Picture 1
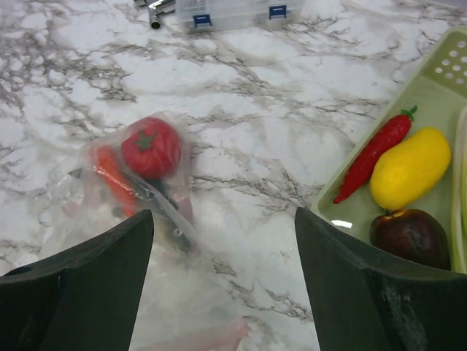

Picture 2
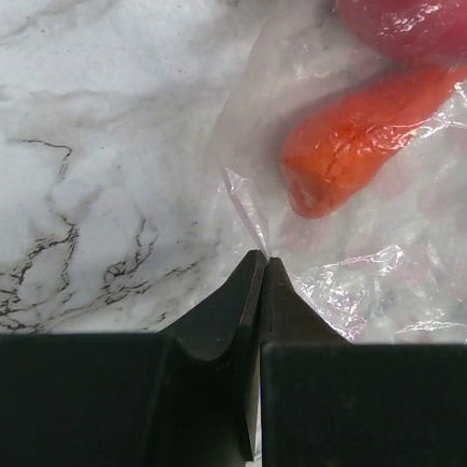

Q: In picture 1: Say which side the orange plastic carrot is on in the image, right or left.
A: left
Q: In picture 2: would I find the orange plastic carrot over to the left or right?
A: right
